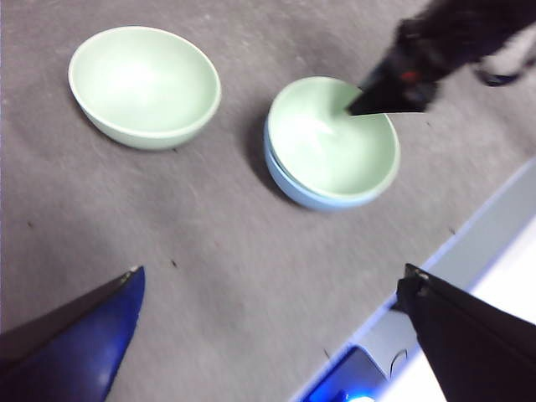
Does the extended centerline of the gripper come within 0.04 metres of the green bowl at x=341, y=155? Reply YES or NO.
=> NO
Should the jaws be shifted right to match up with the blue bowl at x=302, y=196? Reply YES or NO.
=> YES
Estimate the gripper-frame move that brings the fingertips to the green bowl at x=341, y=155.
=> 0.077 metres to the right; 0.032 metres down; 0.313 metres forward
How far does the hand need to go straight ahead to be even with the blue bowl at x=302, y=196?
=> 0.231 metres
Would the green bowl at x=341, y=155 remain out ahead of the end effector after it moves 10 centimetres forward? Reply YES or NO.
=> YES
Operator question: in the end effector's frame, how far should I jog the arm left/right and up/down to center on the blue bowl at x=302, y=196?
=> 0.028 metres to the right; 0.052 metres down
